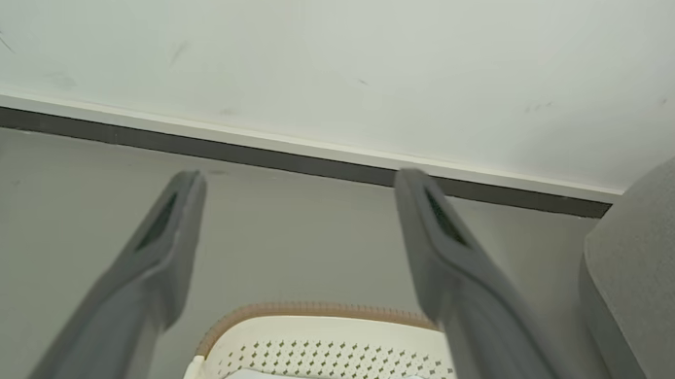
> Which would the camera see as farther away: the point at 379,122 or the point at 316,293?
The point at 379,122.
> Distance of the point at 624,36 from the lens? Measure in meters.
0.703 m.
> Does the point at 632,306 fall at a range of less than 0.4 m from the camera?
Nope.
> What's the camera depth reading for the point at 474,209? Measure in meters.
0.874 m.
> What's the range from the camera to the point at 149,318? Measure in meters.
0.077 m.
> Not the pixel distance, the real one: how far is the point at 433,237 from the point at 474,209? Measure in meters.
0.817 m.
